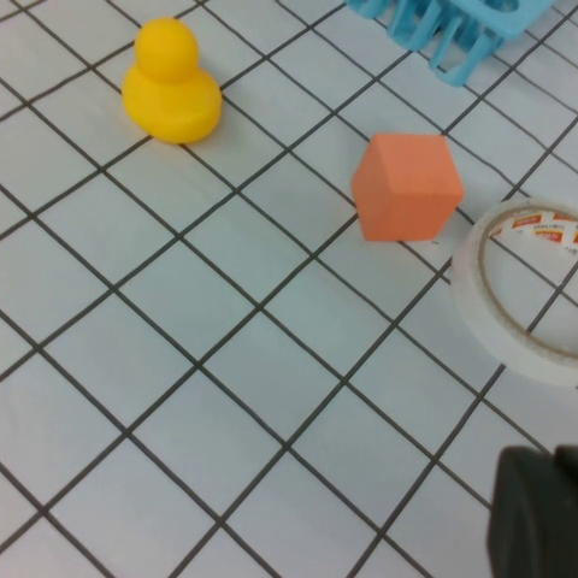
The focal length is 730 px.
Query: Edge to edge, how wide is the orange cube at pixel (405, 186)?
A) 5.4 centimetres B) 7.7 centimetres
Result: A
